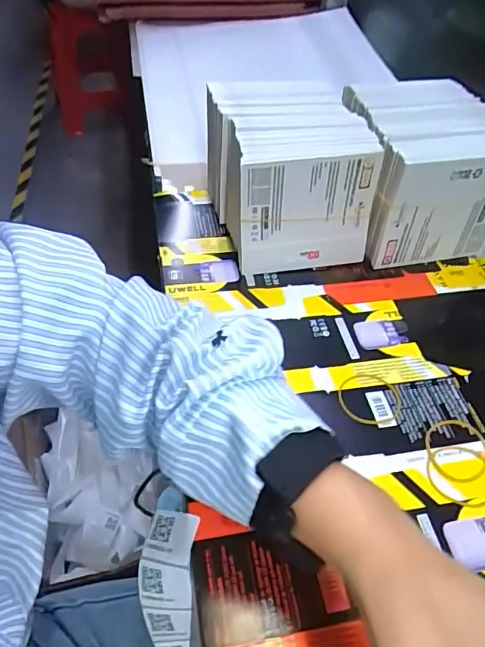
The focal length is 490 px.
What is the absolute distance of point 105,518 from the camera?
2.390 feet

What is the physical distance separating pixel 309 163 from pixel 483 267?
0.710ft

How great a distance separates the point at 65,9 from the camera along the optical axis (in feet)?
7.136

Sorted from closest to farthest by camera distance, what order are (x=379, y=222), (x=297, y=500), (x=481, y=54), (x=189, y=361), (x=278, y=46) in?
(x=297, y=500) → (x=189, y=361) → (x=379, y=222) → (x=278, y=46) → (x=481, y=54)

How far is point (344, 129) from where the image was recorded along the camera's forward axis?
0.428 metres

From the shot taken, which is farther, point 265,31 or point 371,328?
point 265,31

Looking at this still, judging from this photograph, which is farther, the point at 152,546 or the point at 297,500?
the point at 152,546

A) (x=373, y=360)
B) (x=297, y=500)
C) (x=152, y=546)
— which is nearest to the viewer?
(x=297, y=500)

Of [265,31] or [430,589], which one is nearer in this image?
[430,589]

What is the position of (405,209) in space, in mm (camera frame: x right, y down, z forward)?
(143, -100, 432)

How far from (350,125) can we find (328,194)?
6.8 centimetres

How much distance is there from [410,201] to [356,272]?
3.27 inches

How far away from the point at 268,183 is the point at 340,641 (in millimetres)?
322

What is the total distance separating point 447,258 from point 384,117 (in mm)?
149

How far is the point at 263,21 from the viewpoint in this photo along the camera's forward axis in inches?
36.78

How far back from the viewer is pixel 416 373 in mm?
397

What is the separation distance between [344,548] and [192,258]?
12.93 inches

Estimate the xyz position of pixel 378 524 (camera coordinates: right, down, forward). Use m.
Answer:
(0.058, 0.085, 0.207)

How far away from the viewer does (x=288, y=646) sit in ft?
0.878

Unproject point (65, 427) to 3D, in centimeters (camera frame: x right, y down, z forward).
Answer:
(-30.8, 18.0, 85.1)

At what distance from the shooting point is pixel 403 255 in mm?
472

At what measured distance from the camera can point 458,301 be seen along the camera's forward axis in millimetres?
452

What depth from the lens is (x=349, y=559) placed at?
20.1 centimetres
